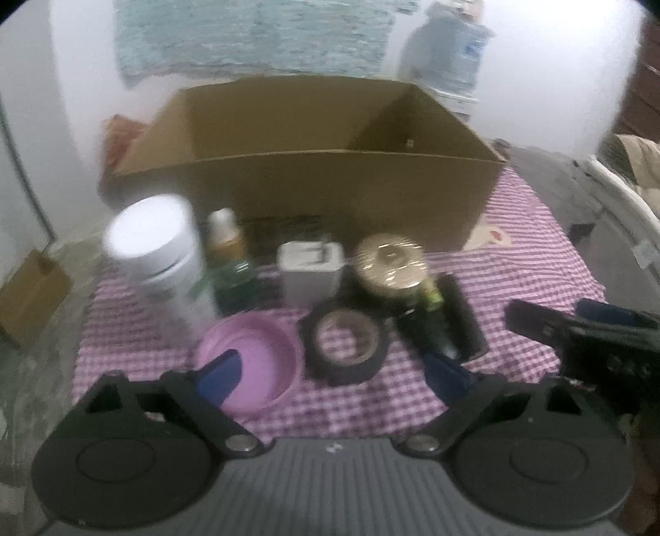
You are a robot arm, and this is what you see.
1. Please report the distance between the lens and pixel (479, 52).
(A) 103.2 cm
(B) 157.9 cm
A
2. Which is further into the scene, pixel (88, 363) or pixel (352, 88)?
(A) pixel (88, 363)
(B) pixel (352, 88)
B
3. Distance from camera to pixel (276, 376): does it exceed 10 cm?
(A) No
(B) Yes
B
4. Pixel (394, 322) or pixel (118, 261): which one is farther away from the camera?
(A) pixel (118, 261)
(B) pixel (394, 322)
B
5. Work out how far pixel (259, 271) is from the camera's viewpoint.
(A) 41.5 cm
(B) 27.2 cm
B
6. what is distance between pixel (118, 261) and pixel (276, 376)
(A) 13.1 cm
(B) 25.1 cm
A
